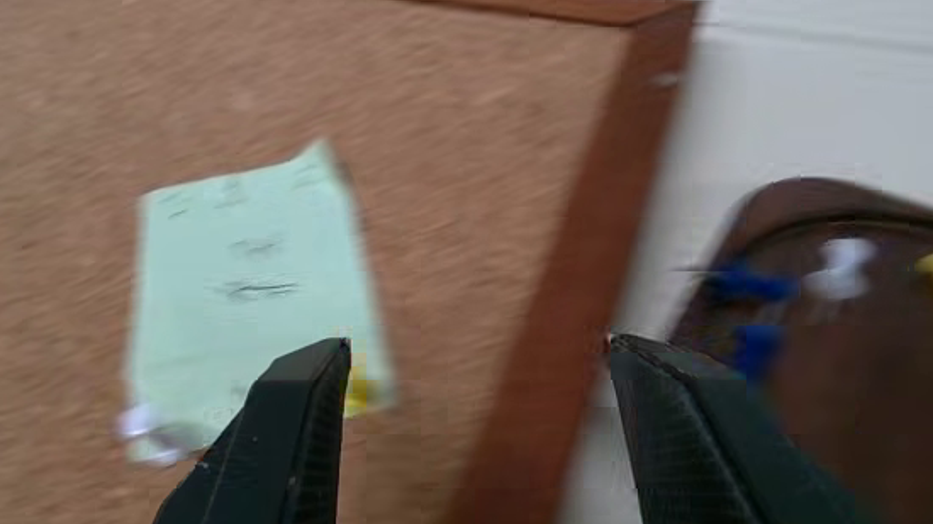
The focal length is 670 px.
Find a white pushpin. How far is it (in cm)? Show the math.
Position in the image: (840, 282)
Endpoints: (823, 244), (861, 294)
Size in the image = √((861 − 823)² + (294 − 244)²) = 63 px
True size ≈ 1.3 cm
Distance from the camera = focal length × true size ÷ size in the image = 670 × 1.3 ÷ 63 = 13.8 cm
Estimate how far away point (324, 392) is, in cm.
9.0
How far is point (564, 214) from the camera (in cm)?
15.2
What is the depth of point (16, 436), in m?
0.130
